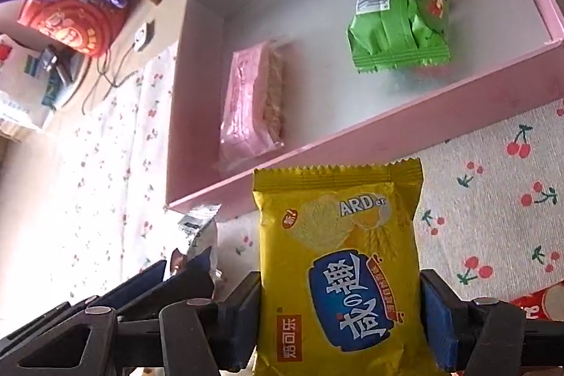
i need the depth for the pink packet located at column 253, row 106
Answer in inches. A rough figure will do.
11
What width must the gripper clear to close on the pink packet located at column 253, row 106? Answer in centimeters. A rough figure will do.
4
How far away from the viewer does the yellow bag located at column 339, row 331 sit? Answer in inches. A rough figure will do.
4
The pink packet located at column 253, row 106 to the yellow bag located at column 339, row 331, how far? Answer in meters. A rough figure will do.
0.20
